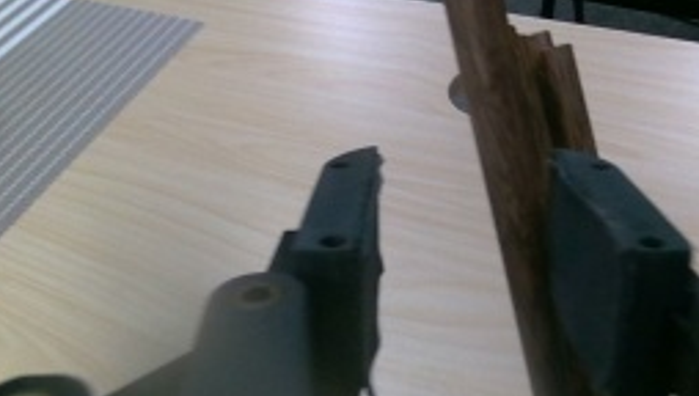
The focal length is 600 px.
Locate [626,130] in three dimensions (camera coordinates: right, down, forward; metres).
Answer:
(0.169, -0.041, 0.347)

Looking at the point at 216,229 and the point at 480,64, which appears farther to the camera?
the point at 216,229

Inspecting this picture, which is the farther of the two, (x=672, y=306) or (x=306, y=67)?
(x=306, y=67)

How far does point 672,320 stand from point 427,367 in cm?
22.8

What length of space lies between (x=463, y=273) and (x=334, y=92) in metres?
0.169

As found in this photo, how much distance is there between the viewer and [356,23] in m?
0.461

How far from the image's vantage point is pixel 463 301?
30.4cm

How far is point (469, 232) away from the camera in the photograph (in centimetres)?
32.8

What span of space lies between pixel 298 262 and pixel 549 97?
0.222ft

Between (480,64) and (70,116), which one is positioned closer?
(480,64)

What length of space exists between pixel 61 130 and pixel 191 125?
9.7cm

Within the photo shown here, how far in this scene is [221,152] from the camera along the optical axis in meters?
0.402

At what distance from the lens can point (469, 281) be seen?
0.310 metres

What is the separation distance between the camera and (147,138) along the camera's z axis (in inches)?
16.63

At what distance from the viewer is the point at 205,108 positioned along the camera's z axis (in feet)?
1.415

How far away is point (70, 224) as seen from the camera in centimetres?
38.8

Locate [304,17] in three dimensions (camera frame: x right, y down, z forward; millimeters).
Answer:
(-35, -145, 476)

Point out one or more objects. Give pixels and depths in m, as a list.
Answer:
- wooden chopsticks (518, 108): 0.086 m
